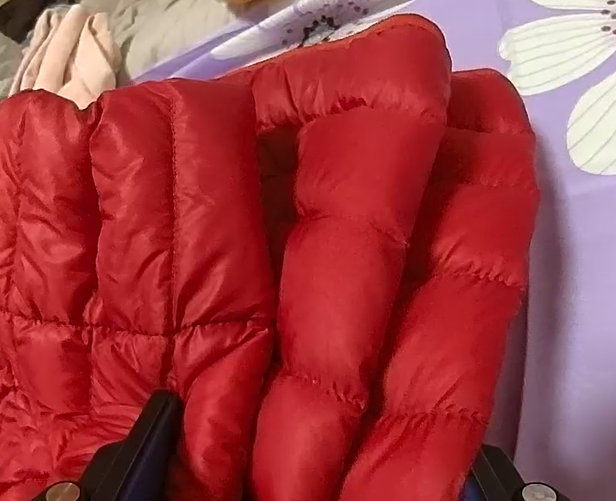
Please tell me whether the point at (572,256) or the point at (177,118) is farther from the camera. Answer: The point at (572,256) is the more distant one.
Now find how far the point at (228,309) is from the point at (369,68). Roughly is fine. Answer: About 3in.
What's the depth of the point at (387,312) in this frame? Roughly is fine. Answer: 4in, roughly.
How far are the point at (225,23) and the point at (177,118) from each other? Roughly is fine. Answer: I'd say 16in.
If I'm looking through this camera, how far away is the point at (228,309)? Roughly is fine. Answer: About 4in from the camera.
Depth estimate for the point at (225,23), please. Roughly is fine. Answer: Roughly 18in from the viewpoint.
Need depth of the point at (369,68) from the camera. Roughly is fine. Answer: Depth: 5in.
